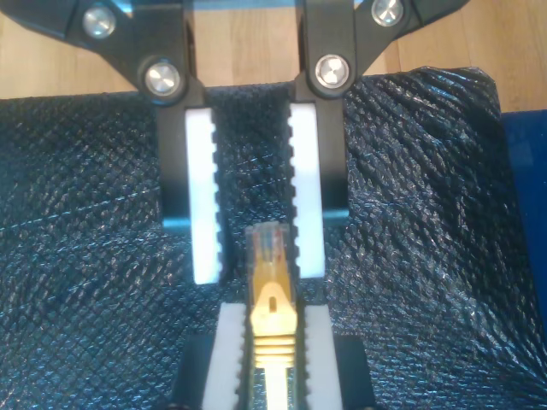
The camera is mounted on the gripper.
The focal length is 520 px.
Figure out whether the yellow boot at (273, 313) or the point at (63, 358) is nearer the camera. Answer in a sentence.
The yellow boot at (273, 313) sits closer.
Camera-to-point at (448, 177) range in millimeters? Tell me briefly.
Roughly 467 mm from the viewpoint.
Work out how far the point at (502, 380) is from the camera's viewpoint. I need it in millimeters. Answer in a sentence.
It's 430 mm away.
